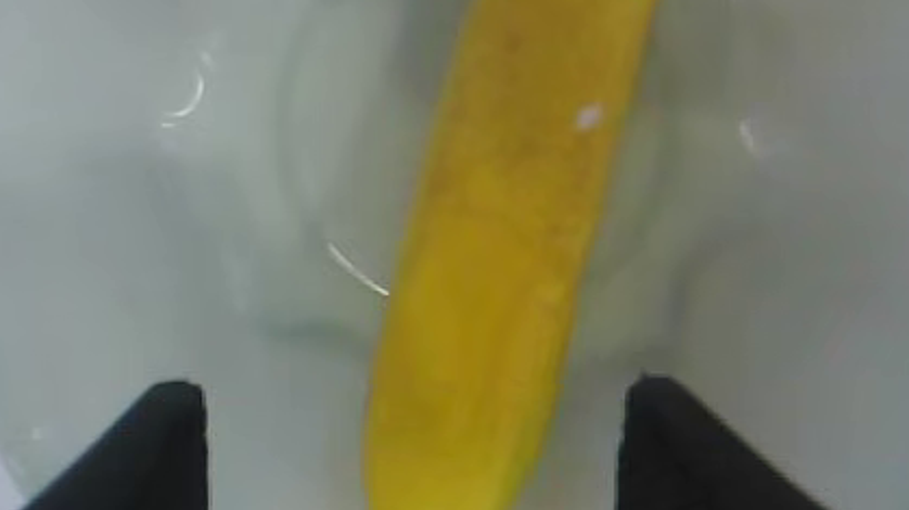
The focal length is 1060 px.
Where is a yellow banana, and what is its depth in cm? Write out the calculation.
Pixel: (534, 168)
Endpoints: (435, 121), (611, 166)
Span in the image = sqrt((611 - 435)^2 + (166 - 121)^2) = 182 px
Actual span: about 3.4 cm
Distance from the camera = focal length * actual span / span in the image = 1060 * 3.4 / 182 = 19.8 cm
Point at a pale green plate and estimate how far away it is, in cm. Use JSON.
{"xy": [90, 16], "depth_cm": 23.8}
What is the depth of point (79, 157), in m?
0.232
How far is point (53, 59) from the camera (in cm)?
23.3
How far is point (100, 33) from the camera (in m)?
0.238
